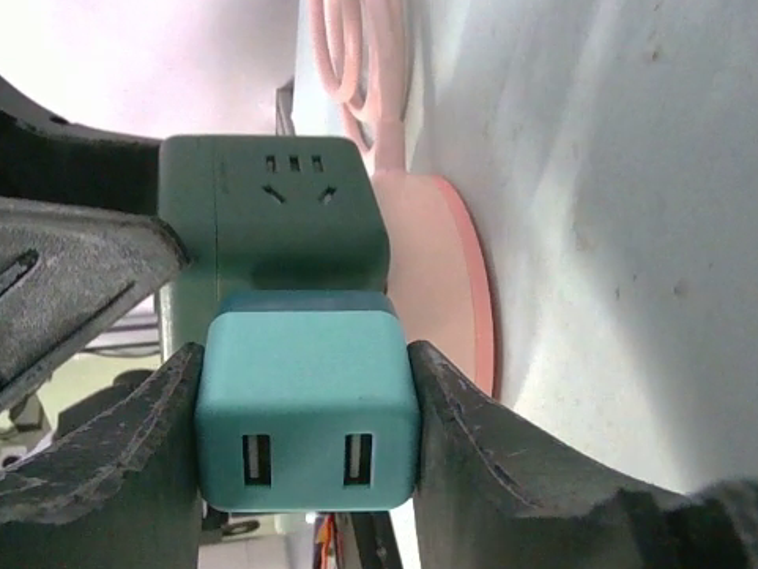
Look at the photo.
Based on the photo, is the plug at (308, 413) too wide to grip with fingers that open to 0.8 in? Format: JSON
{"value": true}

When the plug is the comparison point, does the dark green adapter sit farther from the camera or closer to it? Format: JSON
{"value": "farther"}

Toward which side of the image, left or right, must the dark green adapter move to be horizontally centred? Format: JSON
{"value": "right"}

With respect to the picture, does the plug head down or up to reach the dark green adapter? Format: JSON
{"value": "up"}

